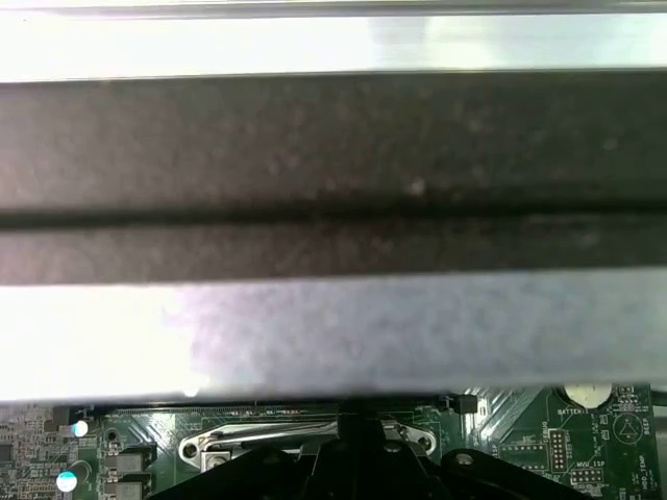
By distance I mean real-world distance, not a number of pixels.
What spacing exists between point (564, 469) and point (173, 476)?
0.159 m

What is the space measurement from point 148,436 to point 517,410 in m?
0.151

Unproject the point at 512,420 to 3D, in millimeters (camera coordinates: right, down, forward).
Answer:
(73, 68, 168)

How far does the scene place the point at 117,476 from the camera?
160 mm

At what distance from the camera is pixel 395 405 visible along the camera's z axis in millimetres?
167

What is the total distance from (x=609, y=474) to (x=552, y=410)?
0.110 feet

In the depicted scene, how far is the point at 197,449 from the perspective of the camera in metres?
0.164

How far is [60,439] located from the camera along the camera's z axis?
165 mm

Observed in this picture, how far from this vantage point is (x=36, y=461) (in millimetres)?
164

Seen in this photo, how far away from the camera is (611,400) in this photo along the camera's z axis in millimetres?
168

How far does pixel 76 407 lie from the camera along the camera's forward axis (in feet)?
0.496

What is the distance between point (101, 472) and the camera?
6.43 inches

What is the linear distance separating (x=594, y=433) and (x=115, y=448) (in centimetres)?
19.5

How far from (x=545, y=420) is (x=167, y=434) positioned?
15.5cm

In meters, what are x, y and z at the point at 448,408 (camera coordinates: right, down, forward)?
(0.046, 0.062, 0.166)

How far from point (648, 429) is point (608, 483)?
0.092 ft

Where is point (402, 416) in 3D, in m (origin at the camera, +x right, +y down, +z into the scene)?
(0.028, 0.066, 0.168)

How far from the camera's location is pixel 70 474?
0.155 m
